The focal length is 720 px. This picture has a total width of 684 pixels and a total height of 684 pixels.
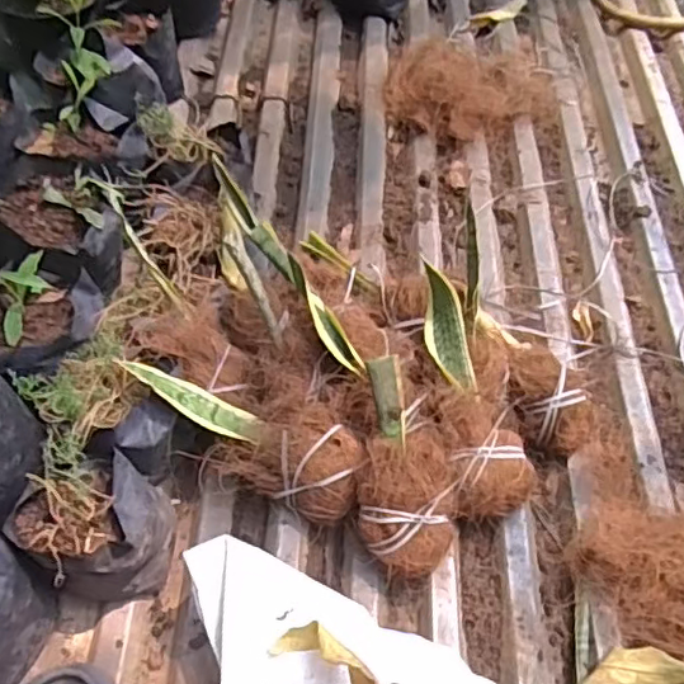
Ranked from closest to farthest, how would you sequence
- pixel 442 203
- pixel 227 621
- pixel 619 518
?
pixel 227 621, pixel 619 518, pixel 442 203

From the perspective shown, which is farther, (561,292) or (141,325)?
(561,292)

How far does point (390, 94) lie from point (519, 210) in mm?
305

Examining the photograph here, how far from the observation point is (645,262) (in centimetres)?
102.4

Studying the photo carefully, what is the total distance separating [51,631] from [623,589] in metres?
0.570

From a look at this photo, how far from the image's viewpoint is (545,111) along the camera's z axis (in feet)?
3.954

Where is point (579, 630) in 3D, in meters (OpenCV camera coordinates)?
(0.241, 0.292, 0.703)

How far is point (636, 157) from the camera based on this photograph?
1.160m

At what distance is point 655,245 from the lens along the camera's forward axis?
1039mm

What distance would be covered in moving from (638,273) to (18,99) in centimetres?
84.7

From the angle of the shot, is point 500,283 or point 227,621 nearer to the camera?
point 227,621

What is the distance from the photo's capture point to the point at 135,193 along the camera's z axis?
938mm

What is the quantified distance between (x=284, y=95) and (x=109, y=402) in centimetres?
70.0

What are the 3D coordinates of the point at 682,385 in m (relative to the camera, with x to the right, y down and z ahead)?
(0.425, 0.055, 0.891)

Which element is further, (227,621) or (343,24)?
(343,24)

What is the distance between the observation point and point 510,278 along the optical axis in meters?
1.019

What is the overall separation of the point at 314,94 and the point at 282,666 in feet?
3.091

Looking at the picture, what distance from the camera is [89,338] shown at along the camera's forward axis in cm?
77.4

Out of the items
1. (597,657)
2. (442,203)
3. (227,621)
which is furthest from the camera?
(442,203)

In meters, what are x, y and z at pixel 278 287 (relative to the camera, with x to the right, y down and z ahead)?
(-0.073, -0.061, 0.845)

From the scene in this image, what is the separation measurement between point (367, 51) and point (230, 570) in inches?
38.91

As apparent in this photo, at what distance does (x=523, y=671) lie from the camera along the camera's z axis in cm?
67.8

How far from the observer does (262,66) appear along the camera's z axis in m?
1.287
